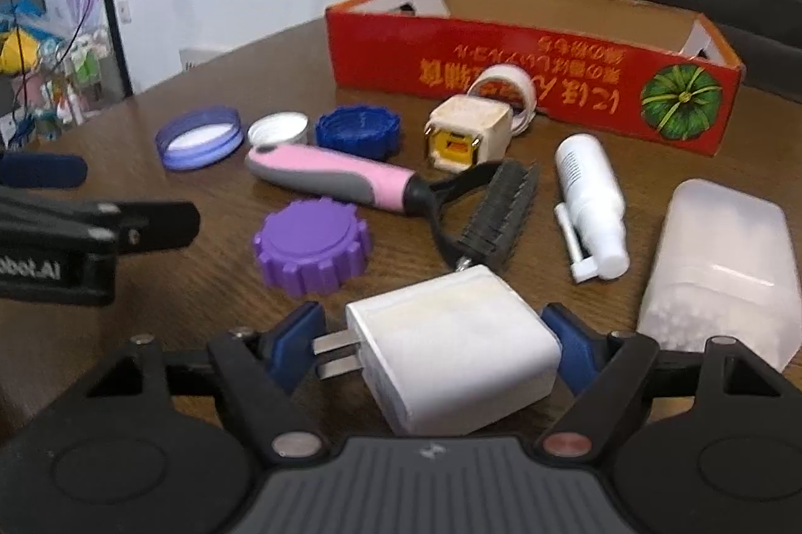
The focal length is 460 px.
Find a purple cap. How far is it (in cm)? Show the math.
Location: (311, 245)
Edge pixels: (255, 254), (370, 241)
Apparent size = √((370 − 255)² + (254 − 241)²) = 116 px
Physical size ≈ 5.3 cm
Distance = focal length × physical size ÷ apparent size = 460 × 5.3 ÷ 116 = 21.0 cm
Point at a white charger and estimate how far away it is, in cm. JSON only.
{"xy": [455, 358], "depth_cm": 11.3}
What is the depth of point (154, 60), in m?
1.29
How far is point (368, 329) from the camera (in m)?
0.12
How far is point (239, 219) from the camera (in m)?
0.24
